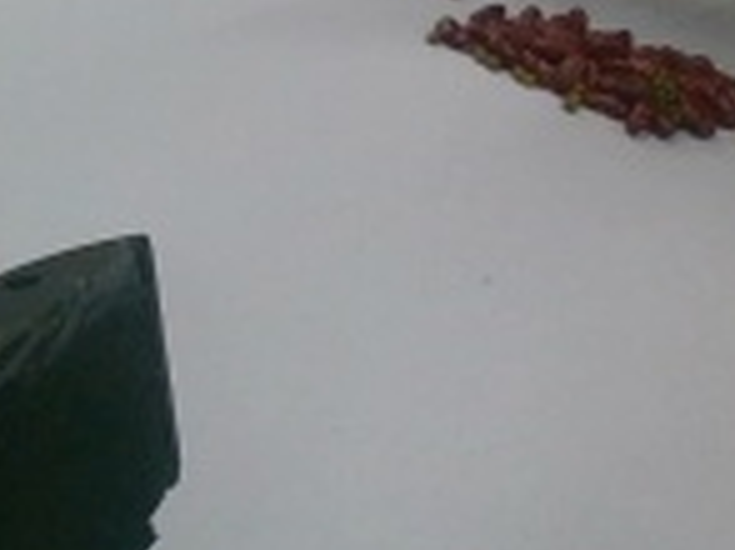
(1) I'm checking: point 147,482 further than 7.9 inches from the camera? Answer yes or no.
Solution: No.
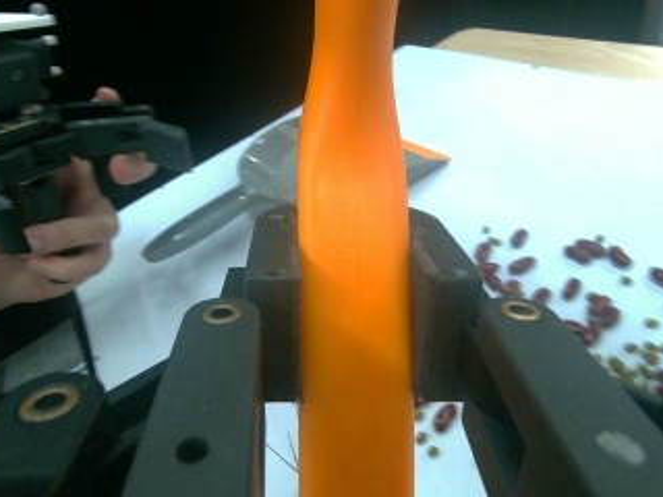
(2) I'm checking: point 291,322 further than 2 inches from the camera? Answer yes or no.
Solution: Yes.
